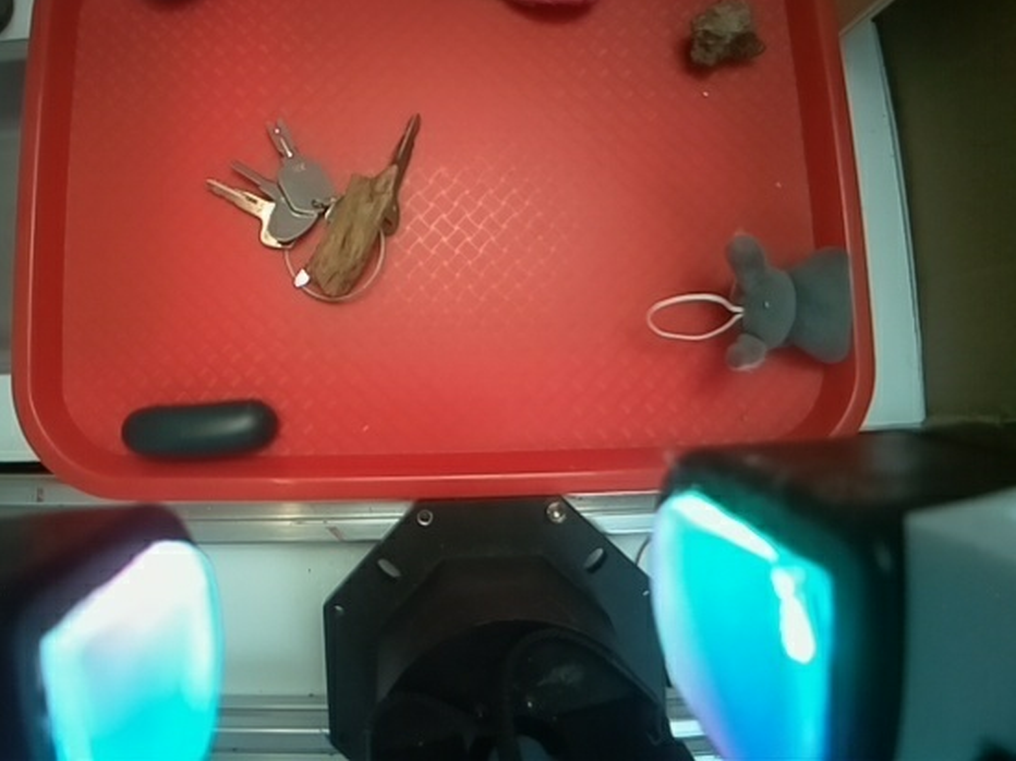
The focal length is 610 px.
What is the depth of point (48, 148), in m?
0.288
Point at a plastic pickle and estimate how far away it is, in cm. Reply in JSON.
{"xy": [200, 427], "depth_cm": 26.4}
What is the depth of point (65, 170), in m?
0.294
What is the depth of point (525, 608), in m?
0.210
